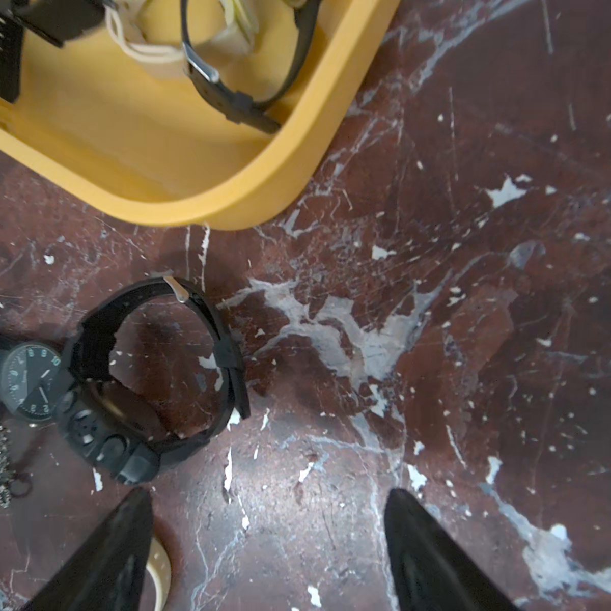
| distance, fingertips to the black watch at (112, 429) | 6 centimetres. |
